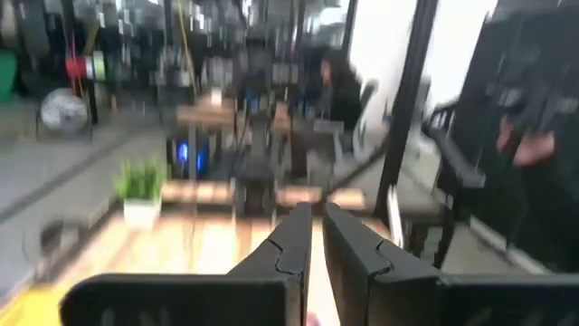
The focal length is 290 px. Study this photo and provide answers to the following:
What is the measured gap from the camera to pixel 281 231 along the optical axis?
0.079m

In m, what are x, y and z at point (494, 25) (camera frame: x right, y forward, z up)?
(1.695, 2.421, 1.170)

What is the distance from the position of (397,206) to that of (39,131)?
410.6 centimetres

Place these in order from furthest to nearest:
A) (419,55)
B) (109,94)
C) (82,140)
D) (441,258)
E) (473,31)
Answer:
1. (109,94)
2. (82,140)
3. (473,31)
4. (441,258)
5. (419,55)

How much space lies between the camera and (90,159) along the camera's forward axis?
2.969 meters

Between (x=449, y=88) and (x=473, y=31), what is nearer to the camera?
(x=473, y=31)

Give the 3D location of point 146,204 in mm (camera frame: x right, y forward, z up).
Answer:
(-337, 677, -89)

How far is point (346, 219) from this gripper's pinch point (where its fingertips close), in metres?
0.022

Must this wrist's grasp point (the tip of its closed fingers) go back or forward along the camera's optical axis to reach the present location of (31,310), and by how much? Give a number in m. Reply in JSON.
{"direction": "forward", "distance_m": 0.322}

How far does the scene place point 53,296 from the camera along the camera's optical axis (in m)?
0.445

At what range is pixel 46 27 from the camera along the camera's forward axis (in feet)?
11.376

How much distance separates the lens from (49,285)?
0.509 m

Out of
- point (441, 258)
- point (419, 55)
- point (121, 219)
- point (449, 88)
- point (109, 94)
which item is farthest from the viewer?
point (109, 94)

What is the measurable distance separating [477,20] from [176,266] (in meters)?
3.296

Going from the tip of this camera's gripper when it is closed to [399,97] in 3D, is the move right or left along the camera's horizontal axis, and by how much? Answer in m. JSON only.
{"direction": "right", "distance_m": 0.254}

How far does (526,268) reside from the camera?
203.8 centimetres

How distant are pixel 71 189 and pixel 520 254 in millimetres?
3577

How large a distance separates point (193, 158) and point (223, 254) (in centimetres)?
169.4

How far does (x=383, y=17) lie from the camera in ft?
11.889

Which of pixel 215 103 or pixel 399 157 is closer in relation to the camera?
pixel 399 157

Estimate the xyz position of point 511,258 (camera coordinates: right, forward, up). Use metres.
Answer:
(1.633, 2.152, -0.687)

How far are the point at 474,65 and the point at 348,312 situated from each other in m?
3.240

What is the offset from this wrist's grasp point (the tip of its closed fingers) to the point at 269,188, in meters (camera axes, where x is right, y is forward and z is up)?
(-0.069, 0.663, -0.041)

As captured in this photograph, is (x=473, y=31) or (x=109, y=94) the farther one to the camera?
(x=109, y=94)

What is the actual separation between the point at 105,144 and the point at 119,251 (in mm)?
3355

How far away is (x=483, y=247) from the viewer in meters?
2.243

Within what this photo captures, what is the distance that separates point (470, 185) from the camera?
0.780m
